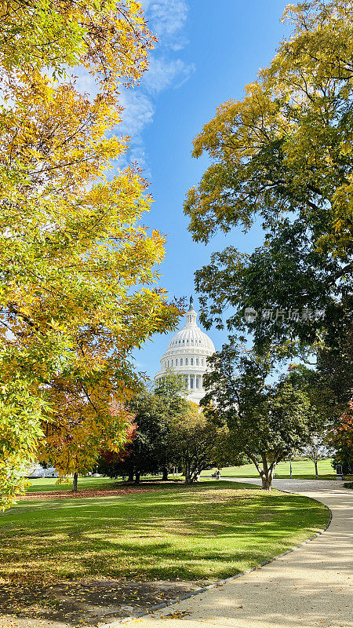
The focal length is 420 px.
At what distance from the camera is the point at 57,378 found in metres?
6.99

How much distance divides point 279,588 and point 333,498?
17.0 meters

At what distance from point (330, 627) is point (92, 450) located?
4020mm

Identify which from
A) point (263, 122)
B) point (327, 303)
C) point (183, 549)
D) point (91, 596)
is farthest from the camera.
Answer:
point (263, 122)

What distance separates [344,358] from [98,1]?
1908 cm

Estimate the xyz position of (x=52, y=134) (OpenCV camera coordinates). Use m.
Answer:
(-2.04, -2.94, 6.94)

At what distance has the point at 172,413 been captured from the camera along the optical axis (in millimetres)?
37500

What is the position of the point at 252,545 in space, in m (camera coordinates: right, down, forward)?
(1.64, 4.99, 9.16)

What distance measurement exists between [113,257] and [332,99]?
351 inches

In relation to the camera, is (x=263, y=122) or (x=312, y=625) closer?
(x=312, y=625)

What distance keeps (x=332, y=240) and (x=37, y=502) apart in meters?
21.7

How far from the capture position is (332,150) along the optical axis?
10453mm

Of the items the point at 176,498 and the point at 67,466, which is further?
the point at 176,498

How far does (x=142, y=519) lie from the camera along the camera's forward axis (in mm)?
14219

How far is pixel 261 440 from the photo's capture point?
2256cm

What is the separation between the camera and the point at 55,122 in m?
7.05

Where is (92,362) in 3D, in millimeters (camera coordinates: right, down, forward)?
(-1169, 669, 5875)

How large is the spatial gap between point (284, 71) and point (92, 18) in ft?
30.3

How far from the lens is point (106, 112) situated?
7.15 m

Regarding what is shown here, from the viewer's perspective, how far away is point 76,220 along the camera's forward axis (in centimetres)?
587

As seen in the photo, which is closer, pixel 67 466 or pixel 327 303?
pixel 67 466

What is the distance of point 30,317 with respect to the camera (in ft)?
18.3

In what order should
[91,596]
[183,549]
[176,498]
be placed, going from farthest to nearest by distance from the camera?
[176,498] > [183,549] > [91,596]
